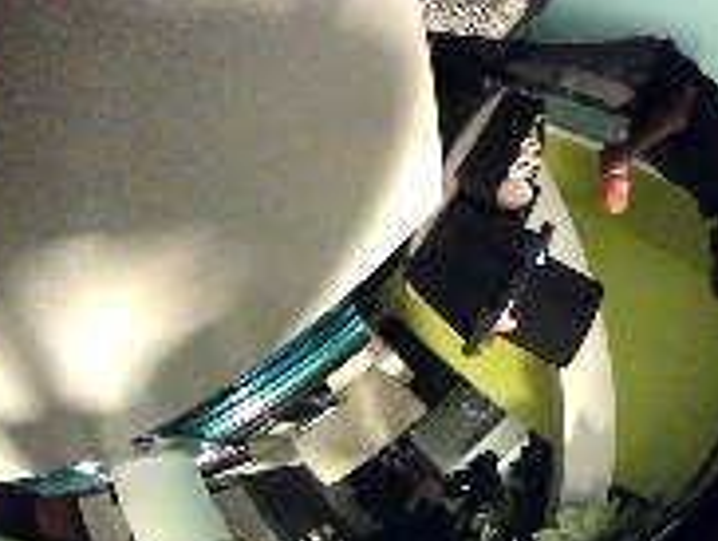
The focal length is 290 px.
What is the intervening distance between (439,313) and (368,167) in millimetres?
868

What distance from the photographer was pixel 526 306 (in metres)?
0.951

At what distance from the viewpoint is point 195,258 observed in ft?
0.340

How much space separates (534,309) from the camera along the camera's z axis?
37.14 inches

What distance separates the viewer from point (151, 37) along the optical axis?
46 mm

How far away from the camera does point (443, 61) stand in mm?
1224

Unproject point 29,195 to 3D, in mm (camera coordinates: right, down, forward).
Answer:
(-91, -10, 50)

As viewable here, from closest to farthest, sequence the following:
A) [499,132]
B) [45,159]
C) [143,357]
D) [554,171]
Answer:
1. [45,159]
2. [143,357]
3. [499,132]
4. [554,171]

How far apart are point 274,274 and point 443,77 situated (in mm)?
1553

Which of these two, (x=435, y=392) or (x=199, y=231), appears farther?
(x=435, y=392)

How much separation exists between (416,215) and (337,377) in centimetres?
131.6

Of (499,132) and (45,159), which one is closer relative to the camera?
(45,159)

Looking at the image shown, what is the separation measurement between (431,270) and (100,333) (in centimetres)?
87.7

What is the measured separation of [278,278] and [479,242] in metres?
0.810

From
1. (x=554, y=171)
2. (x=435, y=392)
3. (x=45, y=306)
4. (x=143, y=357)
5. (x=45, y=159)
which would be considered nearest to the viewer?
(x=45, y=159)

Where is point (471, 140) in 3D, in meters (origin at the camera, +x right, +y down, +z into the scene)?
(0.359, -0.364, 0.833)

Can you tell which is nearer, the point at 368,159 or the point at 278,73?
the point at 278,73

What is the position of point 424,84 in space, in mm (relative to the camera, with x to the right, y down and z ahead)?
(37, -89, 129)

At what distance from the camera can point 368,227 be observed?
169 millimetres

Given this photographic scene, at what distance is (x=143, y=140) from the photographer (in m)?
0.063

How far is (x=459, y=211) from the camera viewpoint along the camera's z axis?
2.975 ft

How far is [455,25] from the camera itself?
0.494m

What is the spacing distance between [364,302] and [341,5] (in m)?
2.185
